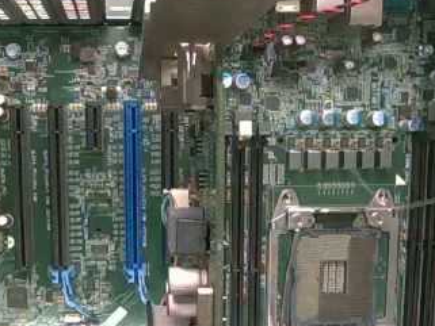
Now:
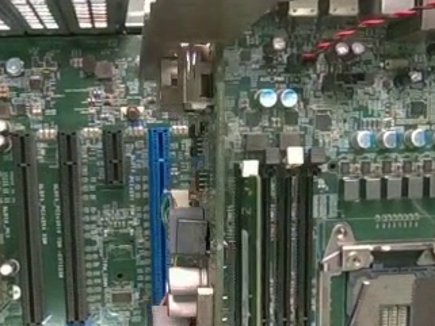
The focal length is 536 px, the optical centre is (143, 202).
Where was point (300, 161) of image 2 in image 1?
[249, 133]
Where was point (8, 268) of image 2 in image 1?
[4, 220]
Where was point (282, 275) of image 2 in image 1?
[237, 232]
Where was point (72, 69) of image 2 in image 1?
[61, 54]
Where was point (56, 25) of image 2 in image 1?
[47, 16]
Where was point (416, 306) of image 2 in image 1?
[352, 262]
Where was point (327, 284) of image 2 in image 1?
[275, 241]
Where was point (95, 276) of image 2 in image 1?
[77, 230]
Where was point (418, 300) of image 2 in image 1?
[353, 257]
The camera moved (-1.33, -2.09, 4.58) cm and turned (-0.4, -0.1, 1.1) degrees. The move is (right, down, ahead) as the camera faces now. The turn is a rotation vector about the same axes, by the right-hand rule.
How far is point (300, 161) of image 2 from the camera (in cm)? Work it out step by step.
Match in image 1: (249, 133)
Lens distortion: small
Corrected for the turn = (249, 133) rotated by (0.4, 0.1, -1.1) degrees = (249, 127)
Shift in x = 249 - 300 = -51 px
Pixels from centre = 249 - 143 = 106 px
Depth = (focal length * move right - pixels from centre * move ahead) / shift = (536 * (-1.33) - 106 * 4.58) / (-51) = (-712.88 - 485.48) / (-51) = -1198.36 / (-51) = 23.5 cm
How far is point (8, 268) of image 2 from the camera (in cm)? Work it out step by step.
Match in image 1: (4, 220)
Lens distortion: small
Corrected for the turn = (4, 220) rotated by (0.4, 0.1, -1.1) degrees = (5, 219)
Shift in y = 219 - 268 = -49 px
Pixels from centre = 219 - 202 = 17 px
Depth = (focal length * move down - pixels from centre * move ahead) / shift = (536 * (-2.09) - 17 * 4.58) / (-49) = (-1120.24 - 77.86) / (-49) = -1198.1 / (-49) = 24.5 cm
